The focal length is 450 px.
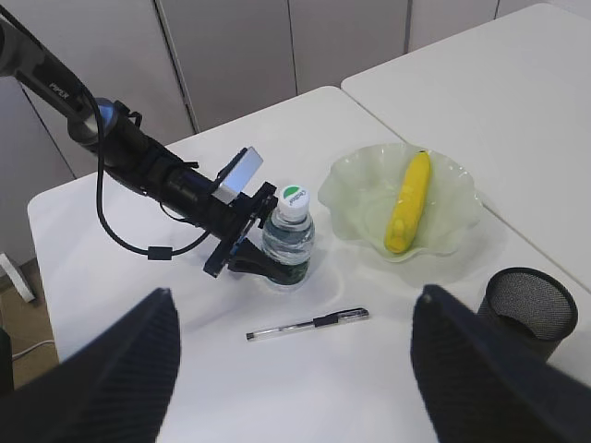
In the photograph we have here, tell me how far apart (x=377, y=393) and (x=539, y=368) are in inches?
18.12

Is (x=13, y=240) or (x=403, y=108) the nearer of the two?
(x=403, y=108)

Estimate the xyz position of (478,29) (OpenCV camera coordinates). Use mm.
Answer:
(415, -401, 1046)

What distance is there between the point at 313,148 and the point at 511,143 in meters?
0.33

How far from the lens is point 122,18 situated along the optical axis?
1.13 m

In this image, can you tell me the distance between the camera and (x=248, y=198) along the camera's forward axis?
1.747 feet

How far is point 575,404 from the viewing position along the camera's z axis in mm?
67

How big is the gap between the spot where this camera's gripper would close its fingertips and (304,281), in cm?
49.5

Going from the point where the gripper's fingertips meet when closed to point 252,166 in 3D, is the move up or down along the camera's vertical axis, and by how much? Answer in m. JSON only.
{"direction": "up", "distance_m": 0.069}

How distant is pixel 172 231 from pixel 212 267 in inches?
8.20

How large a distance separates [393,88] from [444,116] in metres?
0.13

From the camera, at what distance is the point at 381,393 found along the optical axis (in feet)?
1.64

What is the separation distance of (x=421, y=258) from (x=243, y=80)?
990 millimetres

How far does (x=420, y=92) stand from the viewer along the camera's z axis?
89.5 centimetres

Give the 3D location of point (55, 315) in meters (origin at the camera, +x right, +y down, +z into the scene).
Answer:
(-0.321, 0.148, 0.608)

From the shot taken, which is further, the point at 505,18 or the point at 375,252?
the point at 505,18

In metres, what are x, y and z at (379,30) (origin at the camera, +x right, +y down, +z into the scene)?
(0.290, -0.608, 1.596)

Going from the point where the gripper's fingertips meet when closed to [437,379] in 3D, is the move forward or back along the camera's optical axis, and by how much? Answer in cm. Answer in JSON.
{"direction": "back", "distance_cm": 1.9}

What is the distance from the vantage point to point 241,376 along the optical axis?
528 mm

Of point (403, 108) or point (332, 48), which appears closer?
point (403, 108)

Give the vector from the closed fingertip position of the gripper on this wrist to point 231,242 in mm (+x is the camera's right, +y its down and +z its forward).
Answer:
(-74, 18, 398)

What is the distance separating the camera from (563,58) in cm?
92.6

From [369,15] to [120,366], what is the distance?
1.61 meters

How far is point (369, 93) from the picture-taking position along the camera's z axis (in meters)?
0.91

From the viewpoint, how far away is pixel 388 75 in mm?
951

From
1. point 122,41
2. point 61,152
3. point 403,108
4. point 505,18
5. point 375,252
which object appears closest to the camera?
point 375,252

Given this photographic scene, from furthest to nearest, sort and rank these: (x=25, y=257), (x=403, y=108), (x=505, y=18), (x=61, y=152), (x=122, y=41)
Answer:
(x=25, y=257), (x=61, y=152), (x=122, y=41), (x=505, y=18), (x=403, y=108)
